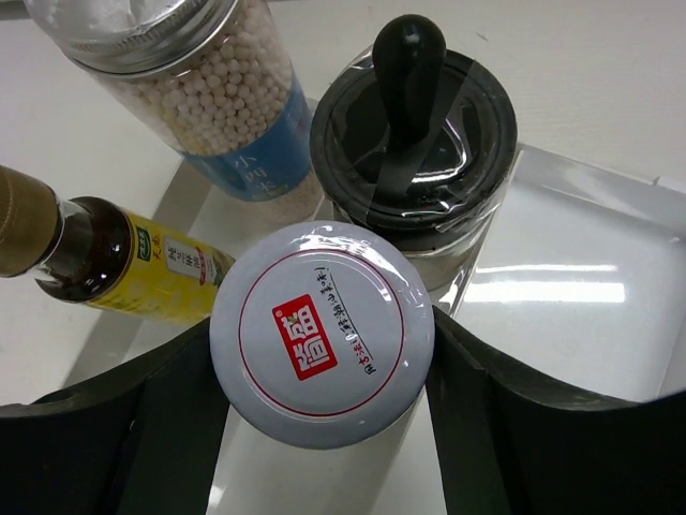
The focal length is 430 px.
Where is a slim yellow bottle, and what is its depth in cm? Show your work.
Pixel: (91, 252)
Edge pixels: (87, 304), (119, 208)
Apparent size = √((119 - 87)² + (304 - 208)²) = 101 px
True size ≈ 3.3 cm
Depth = focal length · true size / apparent size = 430 · 3.3 / 101 = 14.0 cm
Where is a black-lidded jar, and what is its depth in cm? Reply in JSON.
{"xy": [427, 193], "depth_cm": 12.0}
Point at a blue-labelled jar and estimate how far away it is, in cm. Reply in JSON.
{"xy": [200, 69], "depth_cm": 11.7}
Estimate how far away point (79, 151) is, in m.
0.28
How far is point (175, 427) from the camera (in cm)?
9.1
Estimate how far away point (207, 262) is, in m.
0.19
